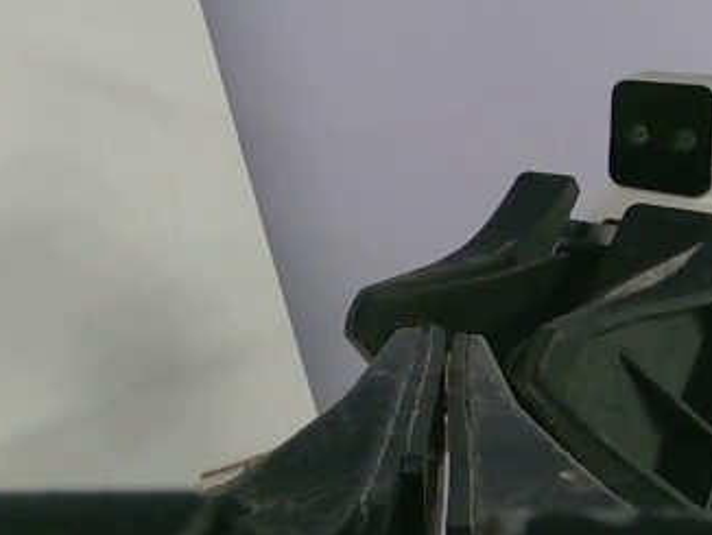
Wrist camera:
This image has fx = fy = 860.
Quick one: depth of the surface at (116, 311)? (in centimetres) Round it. 41 cm from the camera.
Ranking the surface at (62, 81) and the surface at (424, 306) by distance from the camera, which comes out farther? The surface at (62, 81) sits farther back.
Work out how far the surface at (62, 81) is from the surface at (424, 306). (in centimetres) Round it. It's about 28 cm.
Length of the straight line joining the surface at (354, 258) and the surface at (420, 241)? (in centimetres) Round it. Around 5 cm.
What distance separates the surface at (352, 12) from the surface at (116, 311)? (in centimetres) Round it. Roughly 37 cm in a straight line.
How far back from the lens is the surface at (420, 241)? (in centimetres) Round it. About 67 cm from the camera.
